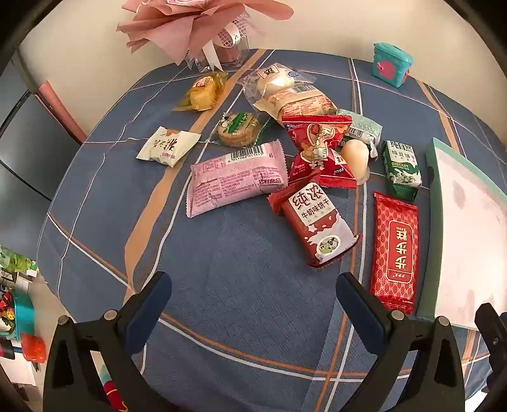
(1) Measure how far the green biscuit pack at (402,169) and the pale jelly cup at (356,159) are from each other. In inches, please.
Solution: Just about 2.3 in.
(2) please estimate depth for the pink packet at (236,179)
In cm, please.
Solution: Approximately 17.6 cm.
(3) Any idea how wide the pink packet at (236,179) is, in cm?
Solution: Approximately 4.9 cm.
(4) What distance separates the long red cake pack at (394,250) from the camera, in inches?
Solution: Somewhere near 5.7 in.
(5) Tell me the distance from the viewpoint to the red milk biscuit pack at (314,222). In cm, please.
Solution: Depth: 15.5 cm.
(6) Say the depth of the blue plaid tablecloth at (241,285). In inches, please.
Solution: It's roughly 6.6 in from the lens.
